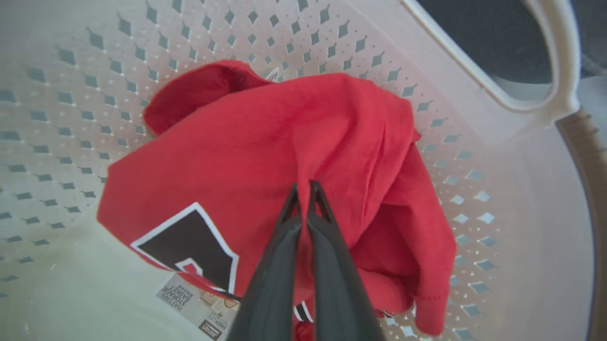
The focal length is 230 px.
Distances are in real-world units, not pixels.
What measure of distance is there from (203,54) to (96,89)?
5.9 cm

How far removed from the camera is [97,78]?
0.103 meters

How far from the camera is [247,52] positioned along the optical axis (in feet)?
0.489

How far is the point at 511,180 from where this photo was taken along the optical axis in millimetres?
114

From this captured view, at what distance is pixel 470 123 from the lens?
0.386ft

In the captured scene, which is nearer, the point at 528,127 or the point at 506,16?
the point at 528,127

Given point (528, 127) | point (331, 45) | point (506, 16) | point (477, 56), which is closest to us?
point (528, 127)

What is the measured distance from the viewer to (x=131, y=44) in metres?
0.103

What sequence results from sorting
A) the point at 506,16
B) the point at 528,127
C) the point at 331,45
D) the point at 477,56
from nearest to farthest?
the point at 528,127
the point at 331,45
the point at 506,16
the point at 477,56

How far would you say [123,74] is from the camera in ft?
0.364

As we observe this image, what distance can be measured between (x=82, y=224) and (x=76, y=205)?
0.77 inches

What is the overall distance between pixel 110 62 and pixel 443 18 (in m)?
0.295

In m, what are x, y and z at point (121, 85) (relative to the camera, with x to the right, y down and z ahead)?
(-0.096, -0.050, 0.115)

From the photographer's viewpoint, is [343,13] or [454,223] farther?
[454,223]

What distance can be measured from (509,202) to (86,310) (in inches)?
10.69

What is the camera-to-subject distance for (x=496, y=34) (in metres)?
0.209

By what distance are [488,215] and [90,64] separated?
0.687 feet

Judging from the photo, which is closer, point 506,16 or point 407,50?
point 407,50

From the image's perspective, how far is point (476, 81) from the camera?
0.106 meters

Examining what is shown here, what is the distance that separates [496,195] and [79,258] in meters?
0.268

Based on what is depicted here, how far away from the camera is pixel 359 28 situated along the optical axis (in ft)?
0.391

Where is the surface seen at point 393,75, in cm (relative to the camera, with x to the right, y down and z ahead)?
(4.9, -5.9, 12.6)

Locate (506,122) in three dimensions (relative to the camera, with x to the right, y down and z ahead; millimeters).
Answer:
(98, -29, 108)
